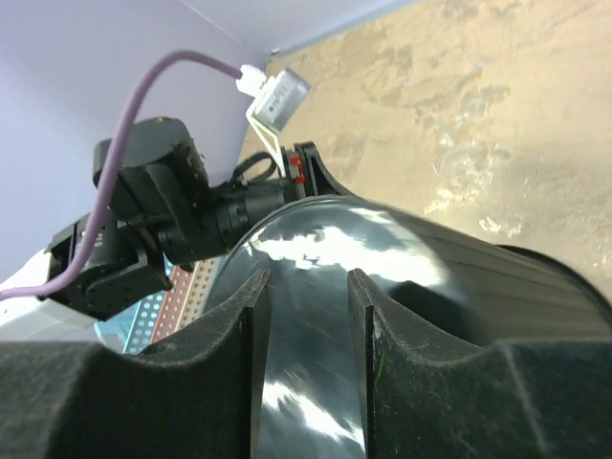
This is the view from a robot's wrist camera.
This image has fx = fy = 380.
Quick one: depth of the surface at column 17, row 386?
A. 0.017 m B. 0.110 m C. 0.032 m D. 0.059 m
C
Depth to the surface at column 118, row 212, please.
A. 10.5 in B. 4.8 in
A
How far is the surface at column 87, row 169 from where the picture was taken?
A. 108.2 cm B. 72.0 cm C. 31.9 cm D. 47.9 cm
B
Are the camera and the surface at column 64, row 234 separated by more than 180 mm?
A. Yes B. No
A
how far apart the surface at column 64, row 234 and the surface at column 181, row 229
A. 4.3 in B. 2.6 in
A
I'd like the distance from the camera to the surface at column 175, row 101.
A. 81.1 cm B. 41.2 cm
A
